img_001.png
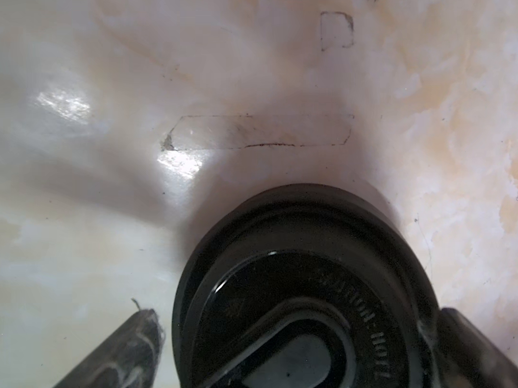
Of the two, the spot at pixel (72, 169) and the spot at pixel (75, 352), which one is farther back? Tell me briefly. The spot at pixel (75, 352) is more distant.
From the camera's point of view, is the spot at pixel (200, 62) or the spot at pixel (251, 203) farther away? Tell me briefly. The spot at pixel (251, 203) is the farther one.
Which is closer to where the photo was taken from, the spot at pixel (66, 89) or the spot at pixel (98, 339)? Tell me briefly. It looks like the spot at pixel (66, 89) is nearer.
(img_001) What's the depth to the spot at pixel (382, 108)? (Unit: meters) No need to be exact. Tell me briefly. Looks like 0.12 meters.
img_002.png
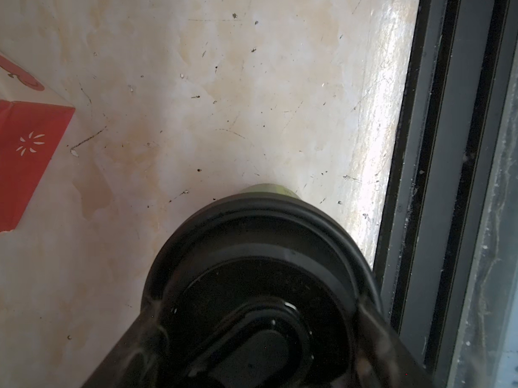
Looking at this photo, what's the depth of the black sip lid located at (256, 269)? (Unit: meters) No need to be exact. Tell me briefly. Maybe 0.09 meters.
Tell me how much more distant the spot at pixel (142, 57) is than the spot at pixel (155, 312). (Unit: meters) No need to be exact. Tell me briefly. I'd say 0.10 meters.
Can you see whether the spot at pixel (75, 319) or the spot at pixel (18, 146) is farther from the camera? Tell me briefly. The spot at pixel (75, 319), I'd say.
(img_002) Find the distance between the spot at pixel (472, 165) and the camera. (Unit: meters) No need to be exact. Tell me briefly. About 0.20 meters.
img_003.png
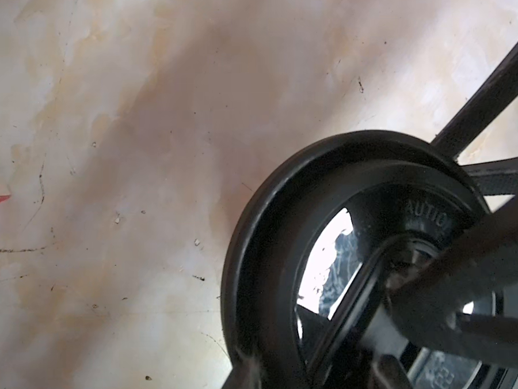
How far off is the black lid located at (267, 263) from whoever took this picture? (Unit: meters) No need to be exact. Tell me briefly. Its depth is about 0.10 meters.
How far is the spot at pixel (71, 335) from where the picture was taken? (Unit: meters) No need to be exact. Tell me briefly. Roughly 0.20 meters from the viewpoint.
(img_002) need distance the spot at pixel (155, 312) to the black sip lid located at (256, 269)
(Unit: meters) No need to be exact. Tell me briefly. 0.03 meters
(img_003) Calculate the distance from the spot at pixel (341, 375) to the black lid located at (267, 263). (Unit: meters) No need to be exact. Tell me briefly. Around 0.03 meters.
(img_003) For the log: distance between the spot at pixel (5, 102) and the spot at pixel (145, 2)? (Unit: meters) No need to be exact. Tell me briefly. Just about 0.08 meters.
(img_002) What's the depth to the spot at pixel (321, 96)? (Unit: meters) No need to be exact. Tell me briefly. 0.19 meters.
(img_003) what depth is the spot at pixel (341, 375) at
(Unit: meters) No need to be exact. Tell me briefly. I'd estimate 0.09 meters.
